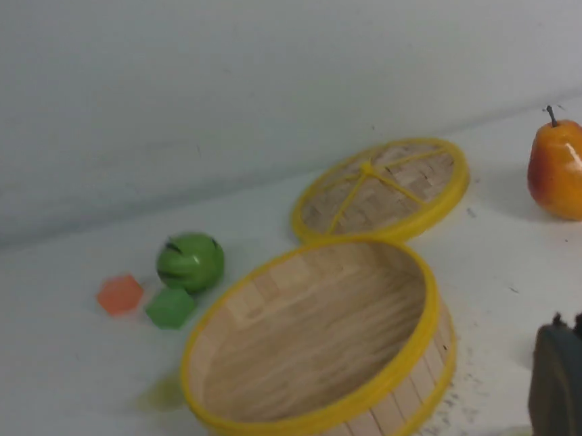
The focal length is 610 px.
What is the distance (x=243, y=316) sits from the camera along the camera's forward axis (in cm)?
59.7

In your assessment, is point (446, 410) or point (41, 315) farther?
point (41, 315)

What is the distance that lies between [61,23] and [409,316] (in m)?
0.64

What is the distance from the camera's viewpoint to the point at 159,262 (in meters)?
0.71

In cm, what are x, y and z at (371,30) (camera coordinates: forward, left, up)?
(76.2, -10.0, 23.4)

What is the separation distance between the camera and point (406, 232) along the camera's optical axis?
2.120 feet

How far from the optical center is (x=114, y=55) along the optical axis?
0.87 meters

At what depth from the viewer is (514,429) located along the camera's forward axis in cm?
39.2

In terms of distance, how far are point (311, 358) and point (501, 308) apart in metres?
0.17

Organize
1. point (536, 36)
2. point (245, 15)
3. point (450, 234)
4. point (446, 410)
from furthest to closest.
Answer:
point (245, 15) → point (536, 36) → point (450, 234) → point (446, 410)

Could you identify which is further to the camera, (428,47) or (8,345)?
(8,345)

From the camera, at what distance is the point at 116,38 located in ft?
2.79

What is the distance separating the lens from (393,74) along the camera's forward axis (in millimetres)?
790

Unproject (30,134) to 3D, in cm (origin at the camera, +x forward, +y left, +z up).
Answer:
(97.9, 39.9, 12.8)

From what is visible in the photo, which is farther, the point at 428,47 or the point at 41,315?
the point at 41,315

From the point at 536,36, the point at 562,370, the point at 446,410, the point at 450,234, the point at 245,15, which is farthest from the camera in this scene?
the point at 245,15

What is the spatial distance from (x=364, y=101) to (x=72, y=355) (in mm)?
488

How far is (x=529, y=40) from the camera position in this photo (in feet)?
2.38

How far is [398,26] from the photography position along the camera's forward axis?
752 millimetres

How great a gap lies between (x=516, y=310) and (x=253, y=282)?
0.805ft

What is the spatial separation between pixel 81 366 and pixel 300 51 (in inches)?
18.48

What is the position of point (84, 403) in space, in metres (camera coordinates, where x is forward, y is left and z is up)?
(0.665, 0.216, -0.195)

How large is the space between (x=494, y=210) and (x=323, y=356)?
0.811 ft
